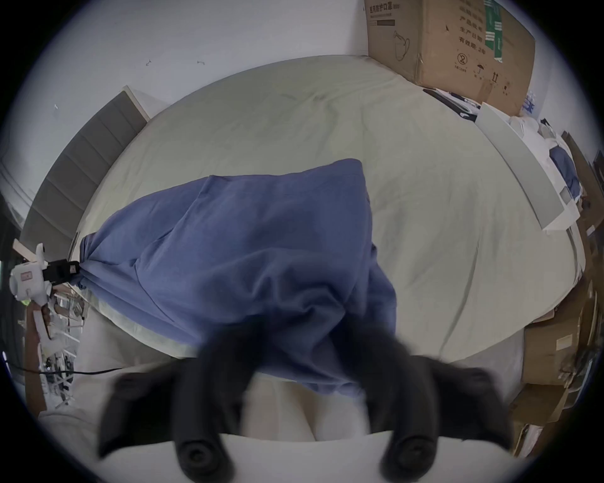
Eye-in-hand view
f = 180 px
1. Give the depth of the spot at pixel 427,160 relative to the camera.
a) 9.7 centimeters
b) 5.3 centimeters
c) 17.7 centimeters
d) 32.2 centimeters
c
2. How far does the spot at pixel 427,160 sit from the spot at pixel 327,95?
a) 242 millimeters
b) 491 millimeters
a
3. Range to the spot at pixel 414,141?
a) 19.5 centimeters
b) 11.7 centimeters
a
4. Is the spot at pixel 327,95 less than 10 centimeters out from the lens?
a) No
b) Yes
a
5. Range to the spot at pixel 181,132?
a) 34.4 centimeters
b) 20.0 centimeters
a
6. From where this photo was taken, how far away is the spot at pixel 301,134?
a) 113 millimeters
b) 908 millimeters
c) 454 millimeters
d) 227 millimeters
d
